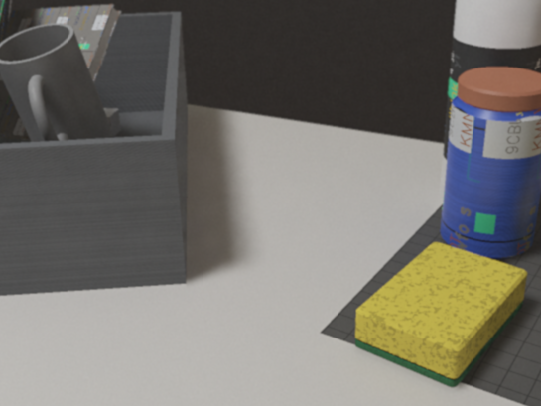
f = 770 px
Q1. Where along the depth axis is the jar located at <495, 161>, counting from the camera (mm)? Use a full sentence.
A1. The camera's distance to the jar located at <495, 161> comes out to 574 mm.

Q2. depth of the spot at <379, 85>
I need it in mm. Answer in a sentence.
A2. Seen from the camera, the spot at <379, 85> lies at a depth of 2891 mm.

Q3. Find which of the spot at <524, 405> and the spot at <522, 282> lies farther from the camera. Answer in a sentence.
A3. In this photo, of the spot at <524, 405> and the spot at <522, 282>, the more distant one is the spot at <522, 282>.

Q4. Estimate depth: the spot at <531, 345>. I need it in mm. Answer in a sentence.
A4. Along the camera's viewing axis, the spot at <531, 345> is 518 mm out.

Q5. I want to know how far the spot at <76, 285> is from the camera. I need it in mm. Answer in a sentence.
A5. The spot at <76, 285> has a depth from the camera of 587 mm.

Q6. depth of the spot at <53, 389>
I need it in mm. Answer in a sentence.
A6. By my estimate, the spot at <53, 389> is 488 mm from the camera.

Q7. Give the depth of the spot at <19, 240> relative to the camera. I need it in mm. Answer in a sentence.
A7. The camera sees the spot at <19, 240> at a depth of 566 mm.

